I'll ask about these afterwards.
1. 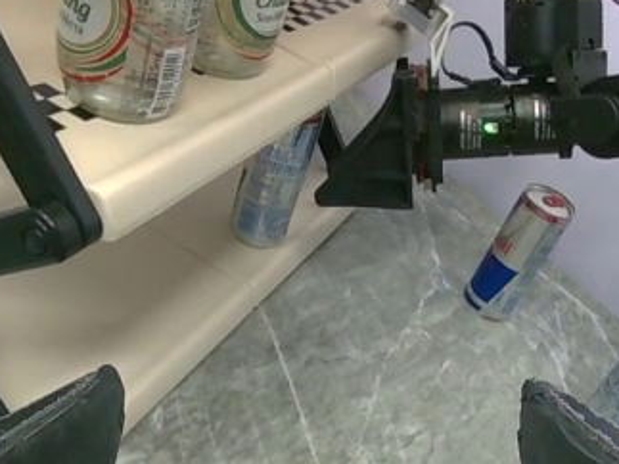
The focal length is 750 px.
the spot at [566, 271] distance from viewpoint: 86.9 centimetres.
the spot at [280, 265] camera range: 67.2 centimetres.
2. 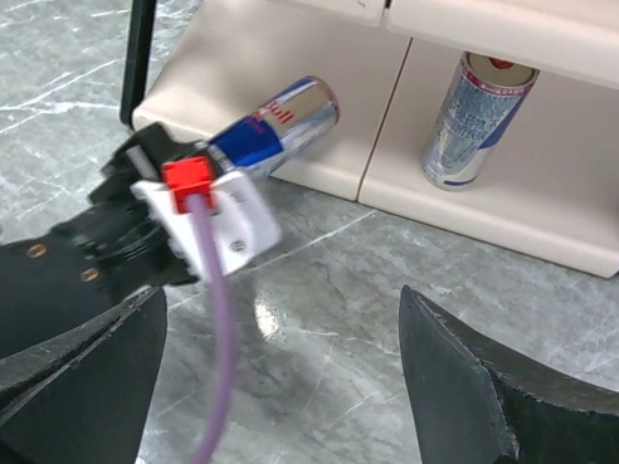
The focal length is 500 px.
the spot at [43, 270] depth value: 19.8 centimetres.
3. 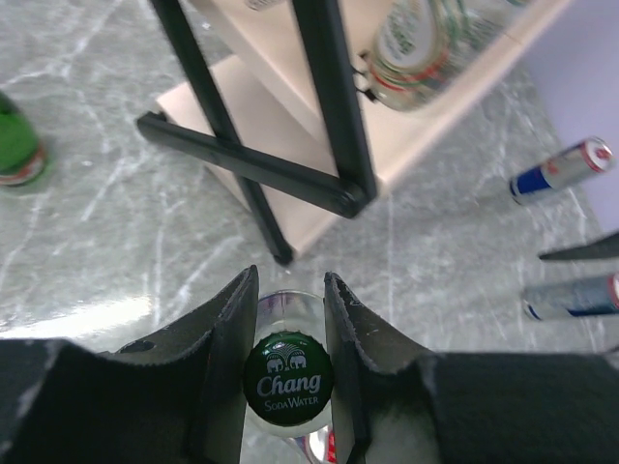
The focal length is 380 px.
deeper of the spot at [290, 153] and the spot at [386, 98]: The spot at [290, 153].
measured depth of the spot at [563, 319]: 52.4 centimetres.
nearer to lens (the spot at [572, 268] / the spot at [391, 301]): The spot at [391, 301].
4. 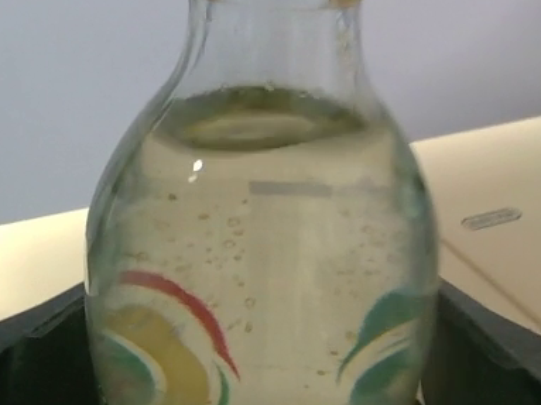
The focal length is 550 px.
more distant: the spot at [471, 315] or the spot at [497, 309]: The spot at [497, 309].
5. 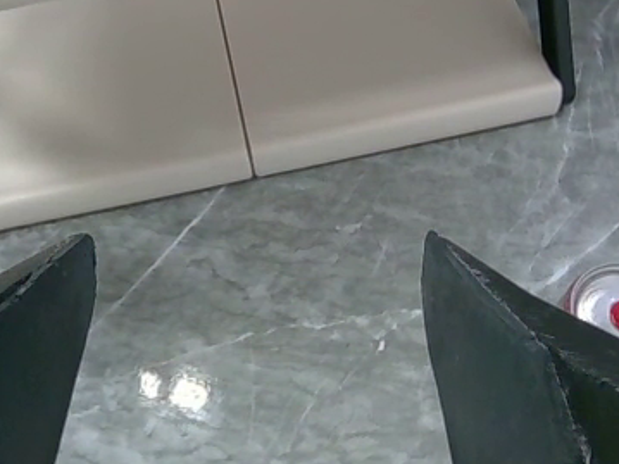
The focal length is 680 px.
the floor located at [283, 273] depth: 46.4 centimetres.
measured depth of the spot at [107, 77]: 50.5 centimetres.
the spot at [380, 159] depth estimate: 49.8 centimetres.
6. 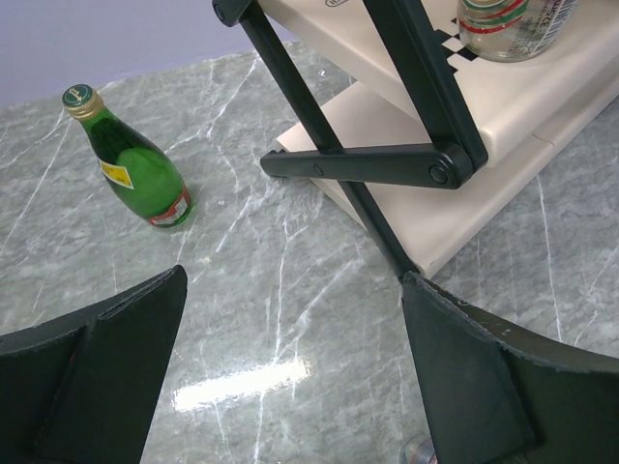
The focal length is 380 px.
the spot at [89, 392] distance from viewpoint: 8.6 centimetres.
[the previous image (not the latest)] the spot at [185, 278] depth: 46.4 centimetres.
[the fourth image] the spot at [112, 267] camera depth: 9.9 centimetres.
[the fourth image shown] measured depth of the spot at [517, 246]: 28.1 centimetres.
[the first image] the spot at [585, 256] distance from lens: 87.7 centimetres.
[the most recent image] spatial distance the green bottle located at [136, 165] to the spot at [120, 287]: 15.0 centimetres.
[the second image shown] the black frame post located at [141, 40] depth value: 46.0 centimetres.
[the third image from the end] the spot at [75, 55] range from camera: 45.2 centimetres.
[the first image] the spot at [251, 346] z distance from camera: 61.2 centimetres.
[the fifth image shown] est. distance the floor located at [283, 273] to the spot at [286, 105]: 12.2 centimetres.
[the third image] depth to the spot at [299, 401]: 10.3 centimetres.
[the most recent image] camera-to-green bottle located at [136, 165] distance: 36.9 centimetres.
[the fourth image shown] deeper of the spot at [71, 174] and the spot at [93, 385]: The spot at [71, 174].
